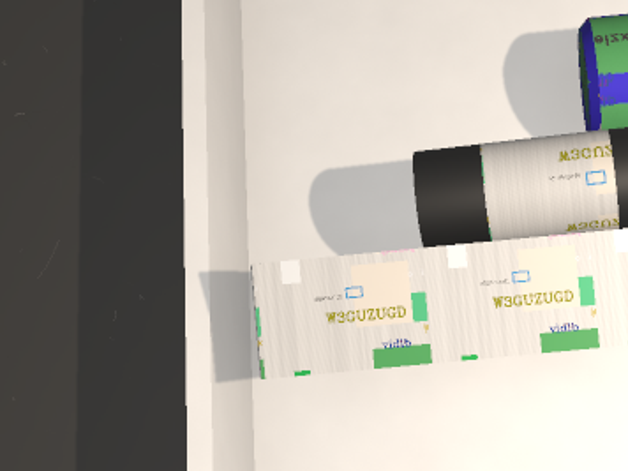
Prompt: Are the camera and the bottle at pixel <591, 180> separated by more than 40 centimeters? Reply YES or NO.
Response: YES

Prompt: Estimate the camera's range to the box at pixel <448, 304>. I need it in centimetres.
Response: 72.7 centimeters

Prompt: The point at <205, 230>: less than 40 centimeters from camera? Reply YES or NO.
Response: NO

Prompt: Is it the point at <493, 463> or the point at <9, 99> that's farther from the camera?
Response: the point at <9, 99>

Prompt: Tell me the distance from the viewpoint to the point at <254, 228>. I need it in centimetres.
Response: 92.6 centimeters

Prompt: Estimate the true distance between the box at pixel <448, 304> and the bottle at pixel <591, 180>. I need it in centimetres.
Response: 12.6 centimeters

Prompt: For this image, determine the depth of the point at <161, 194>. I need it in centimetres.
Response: 94.8 centimeters

